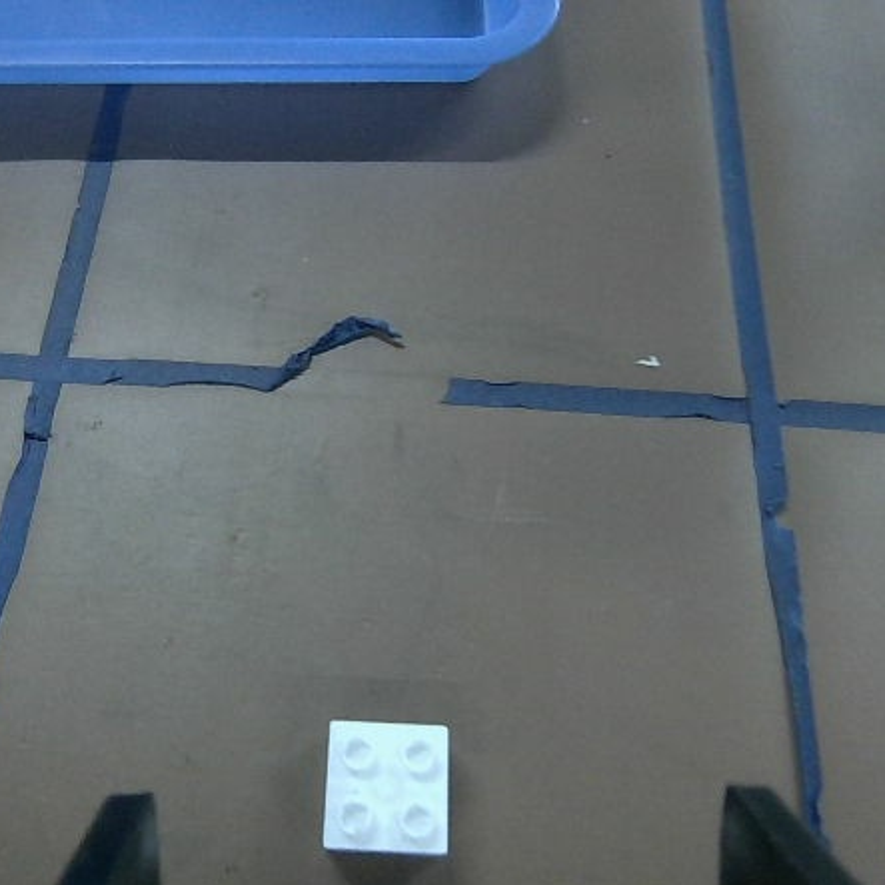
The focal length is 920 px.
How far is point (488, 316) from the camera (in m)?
0.32
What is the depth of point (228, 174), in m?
0.35
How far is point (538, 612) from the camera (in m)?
0.28
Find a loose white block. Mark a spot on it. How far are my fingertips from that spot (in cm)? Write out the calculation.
Where the fingertips would meet: at (436, 820), depth ~ 16.0 cm
Loose white block: at (388, 786), depth ~ 23.8 cm
Forward = object depth - fingertip depth = 23.8 - 16.0 = 7.8 cm
Right of the fingertips ~ -0.7 cm
Down from the fingertips ~ 2.1 cm
Total distance = sqrt(forward**2 + right**2 + down**2) = sqrt(7.8**2 + (-0.7)**2 + 2.1**2) = 8.1 cm
